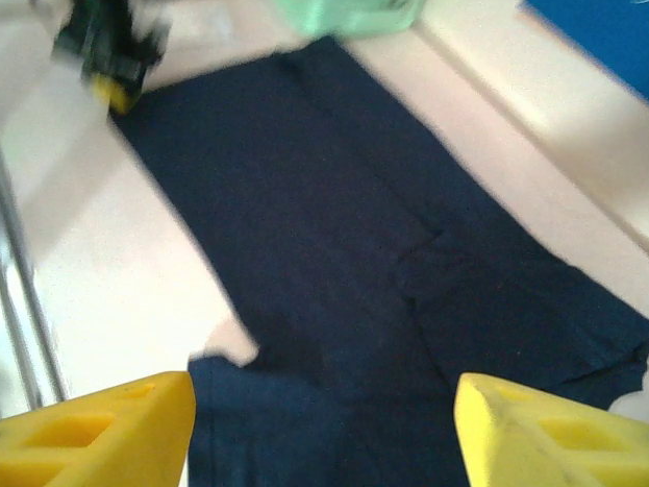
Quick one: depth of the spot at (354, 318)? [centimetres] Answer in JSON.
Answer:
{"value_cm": 43.3}
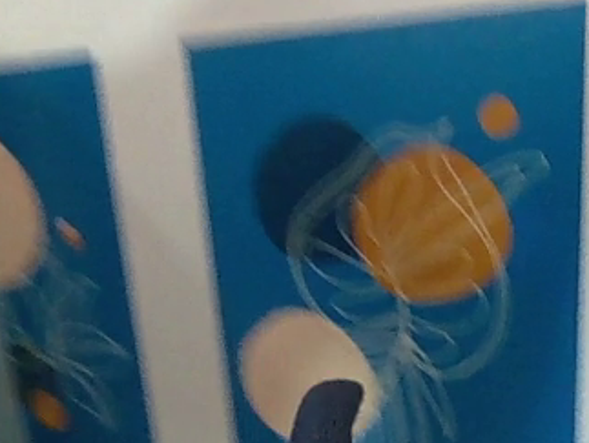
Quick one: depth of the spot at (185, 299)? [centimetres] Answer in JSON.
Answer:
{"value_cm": 87.5}
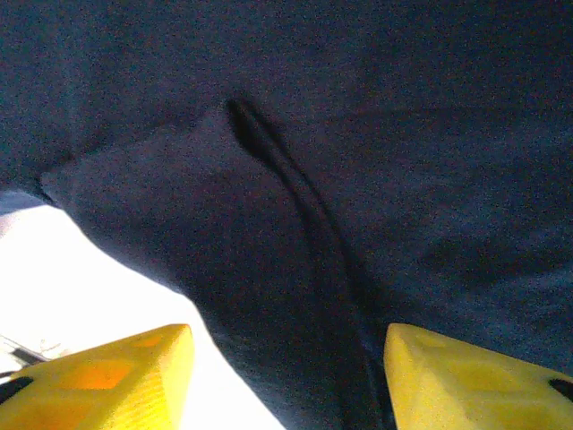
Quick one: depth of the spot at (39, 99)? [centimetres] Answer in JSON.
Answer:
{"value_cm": 13.8}
